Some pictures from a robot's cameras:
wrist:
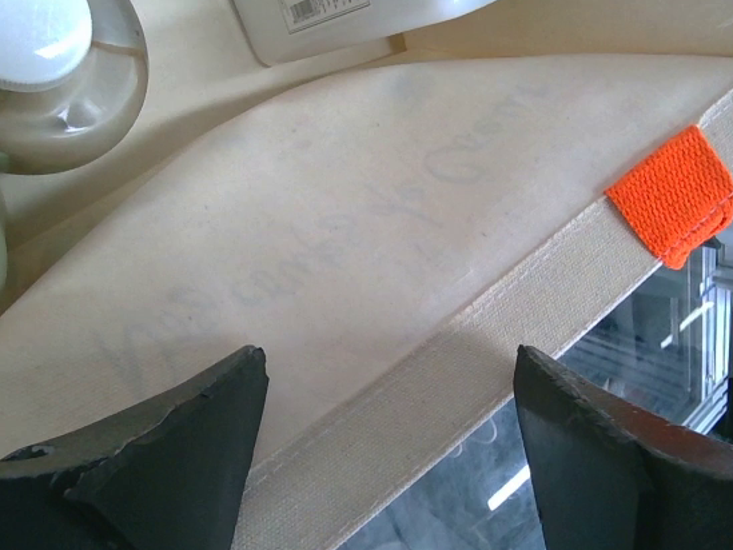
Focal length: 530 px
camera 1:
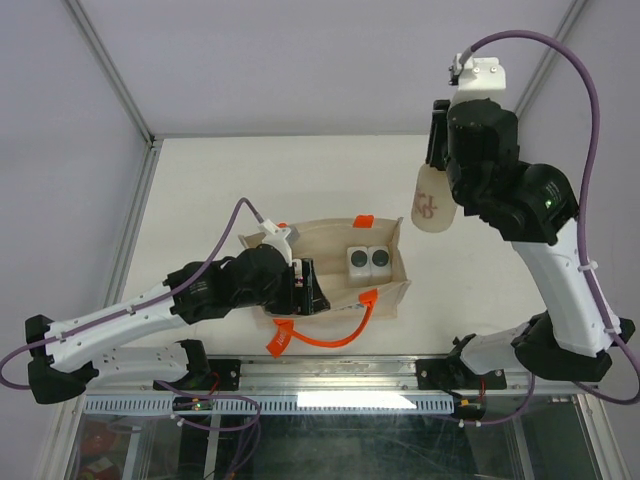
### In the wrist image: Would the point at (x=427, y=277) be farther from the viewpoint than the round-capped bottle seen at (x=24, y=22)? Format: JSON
{"result": true}

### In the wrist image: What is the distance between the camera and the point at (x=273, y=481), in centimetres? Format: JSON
{"result_cm": 13.3}

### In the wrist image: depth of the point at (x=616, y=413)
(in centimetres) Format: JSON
{"result_cm": 9.2}

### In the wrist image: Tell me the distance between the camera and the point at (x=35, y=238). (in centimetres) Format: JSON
{"result_cm": 25.9}

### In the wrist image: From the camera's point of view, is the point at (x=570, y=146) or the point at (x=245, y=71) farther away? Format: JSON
{"result": "point at (x=245, y=71)"}

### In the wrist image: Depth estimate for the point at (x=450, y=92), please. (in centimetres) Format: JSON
{"result_cm": 21.2}

